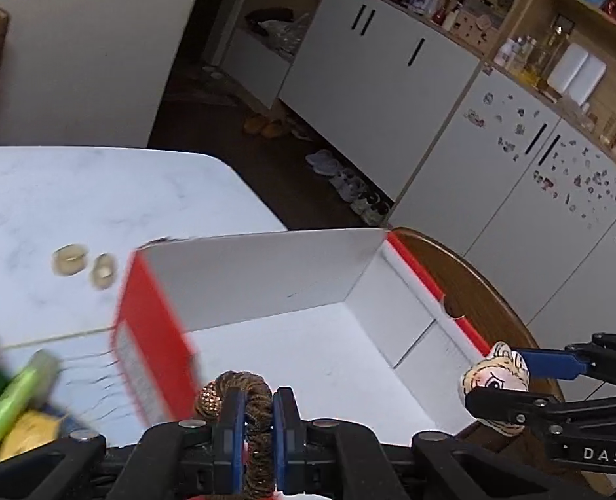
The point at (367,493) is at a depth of 0.07 meters.
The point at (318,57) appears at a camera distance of 2.72 meters.
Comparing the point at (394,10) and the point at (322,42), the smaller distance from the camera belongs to the point at (394,10).
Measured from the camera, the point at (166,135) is 2.18 meters away.
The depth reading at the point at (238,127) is 2.63 meters.
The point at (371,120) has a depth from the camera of 2.51 meters.
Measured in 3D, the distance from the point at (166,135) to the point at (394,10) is 1.35 meters.
